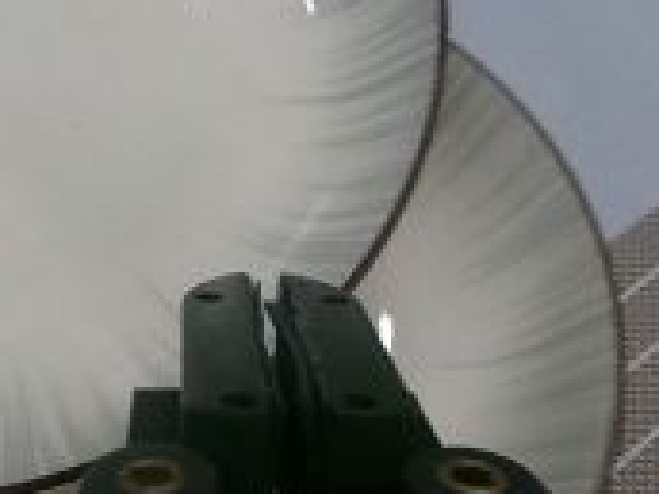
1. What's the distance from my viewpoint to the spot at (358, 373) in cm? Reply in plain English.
About 8.2 centimeters from the camera.
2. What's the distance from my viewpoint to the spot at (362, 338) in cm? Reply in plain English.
I'd estimate 9.1 centimeters.
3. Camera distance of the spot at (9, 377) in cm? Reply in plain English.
Close to 14.2 centimeters.
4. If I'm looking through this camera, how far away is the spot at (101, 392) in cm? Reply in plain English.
It's roughly 14.3 centimeters from the lens.
